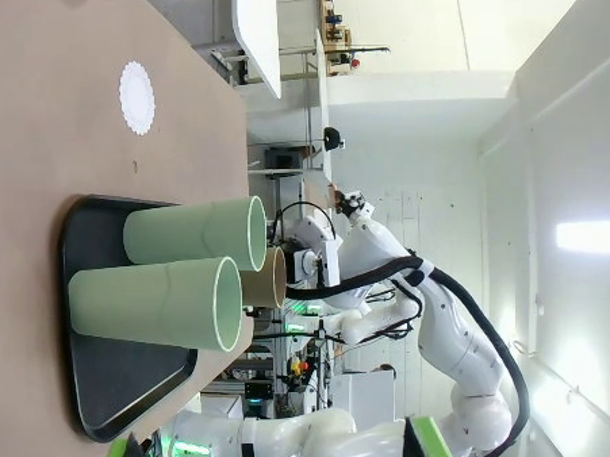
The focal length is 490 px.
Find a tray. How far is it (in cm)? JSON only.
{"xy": [116, 379], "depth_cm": 53.3}
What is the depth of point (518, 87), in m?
3.949
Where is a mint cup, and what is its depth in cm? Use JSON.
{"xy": [185, 302], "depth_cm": 40.7}
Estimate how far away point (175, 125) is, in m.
0.728
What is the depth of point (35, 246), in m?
0.404
